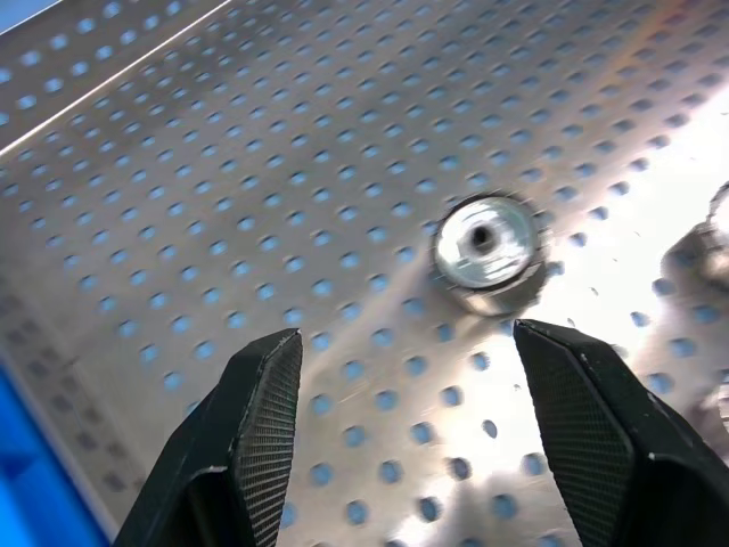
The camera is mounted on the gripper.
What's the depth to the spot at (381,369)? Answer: 165 millimeters
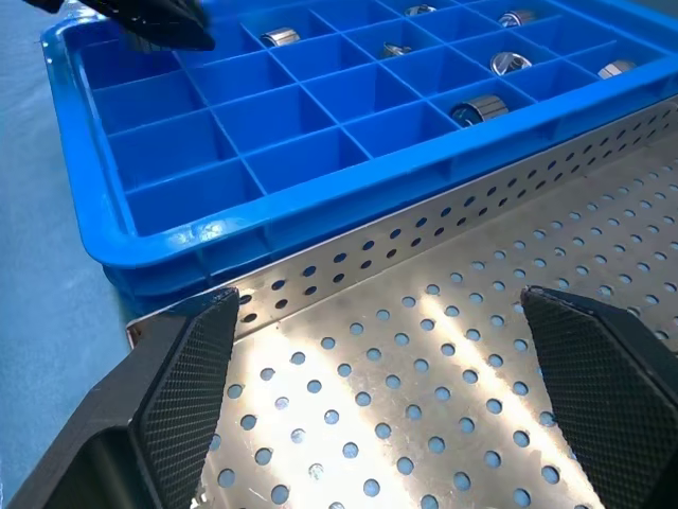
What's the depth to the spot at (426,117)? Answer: 259 millimeters
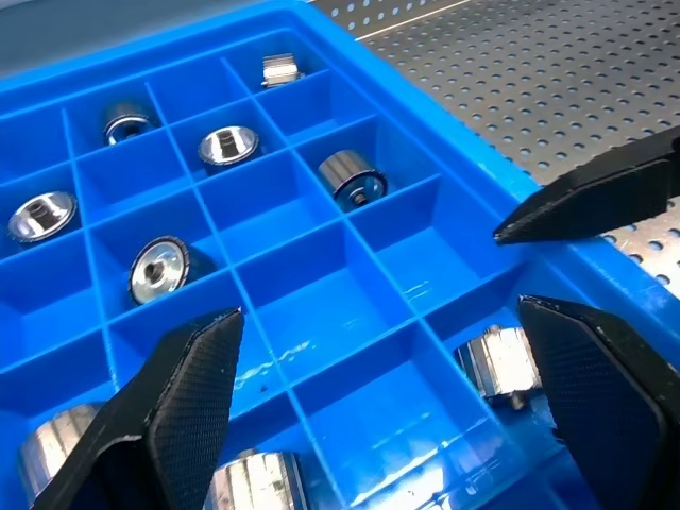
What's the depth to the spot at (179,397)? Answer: 68 millimeters
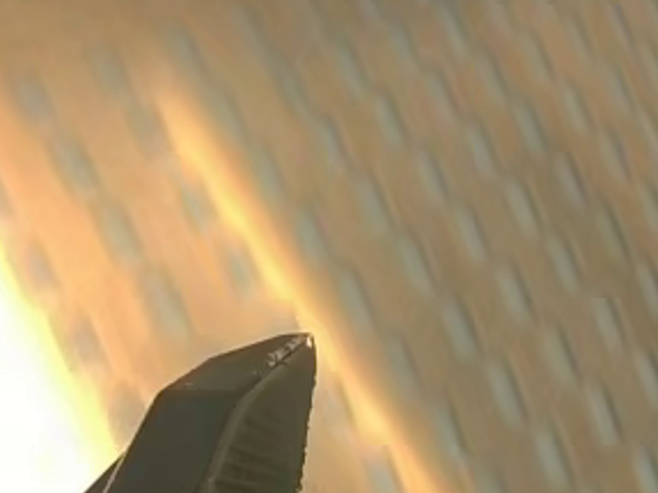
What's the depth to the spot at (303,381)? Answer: 102 millimeters
